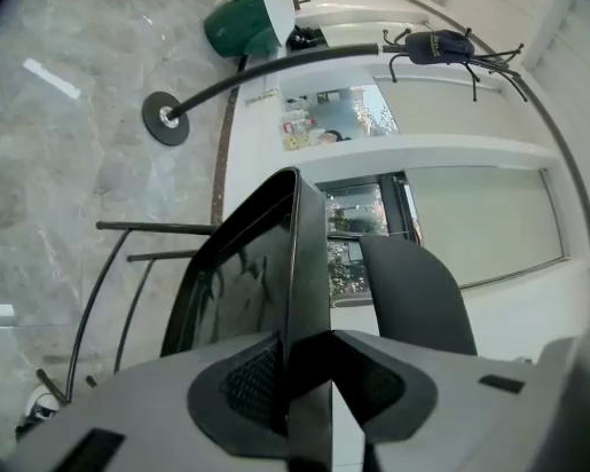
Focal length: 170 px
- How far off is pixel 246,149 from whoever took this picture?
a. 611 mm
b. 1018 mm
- b.
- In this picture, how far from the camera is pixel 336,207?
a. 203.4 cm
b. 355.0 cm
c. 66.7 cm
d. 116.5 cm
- d.
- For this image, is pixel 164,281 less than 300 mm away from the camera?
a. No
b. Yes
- a.
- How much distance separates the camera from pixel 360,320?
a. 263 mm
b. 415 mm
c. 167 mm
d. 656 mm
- d.
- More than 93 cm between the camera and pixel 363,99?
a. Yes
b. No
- a.
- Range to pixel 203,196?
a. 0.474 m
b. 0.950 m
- b.
